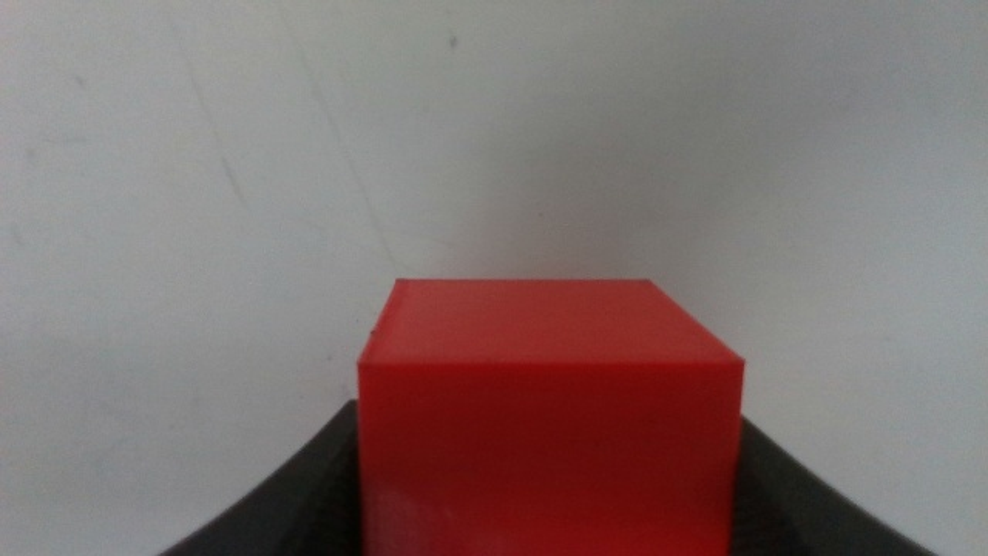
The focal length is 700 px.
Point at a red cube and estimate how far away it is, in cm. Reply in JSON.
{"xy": [550, 408], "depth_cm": 8.9}
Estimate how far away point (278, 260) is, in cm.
15.6
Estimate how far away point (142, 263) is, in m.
0.156
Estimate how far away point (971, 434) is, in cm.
16.8
